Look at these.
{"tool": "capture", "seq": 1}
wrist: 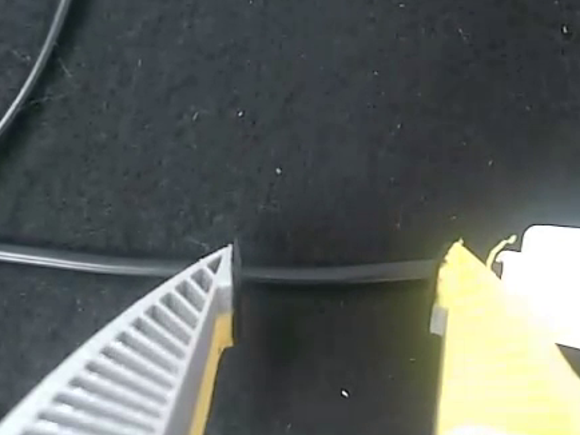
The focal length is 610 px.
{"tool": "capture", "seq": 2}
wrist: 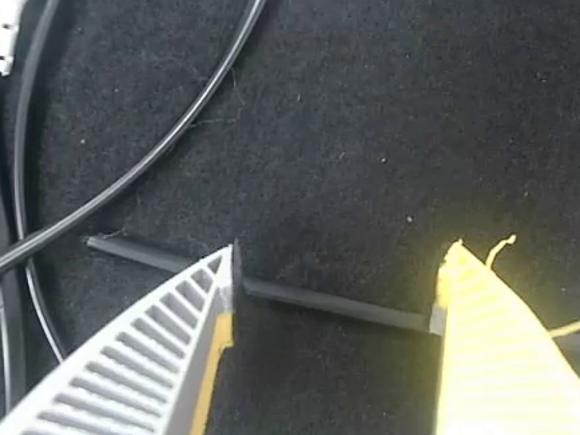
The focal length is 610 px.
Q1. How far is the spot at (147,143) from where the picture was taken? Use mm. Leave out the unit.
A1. 146

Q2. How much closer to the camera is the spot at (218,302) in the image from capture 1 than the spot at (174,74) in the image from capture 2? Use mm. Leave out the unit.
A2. 31

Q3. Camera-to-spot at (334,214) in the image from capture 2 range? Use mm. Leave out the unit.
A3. 155

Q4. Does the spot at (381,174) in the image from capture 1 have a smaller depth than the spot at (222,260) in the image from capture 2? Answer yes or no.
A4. no

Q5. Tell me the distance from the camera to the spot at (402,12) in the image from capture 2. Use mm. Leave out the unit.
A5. 160

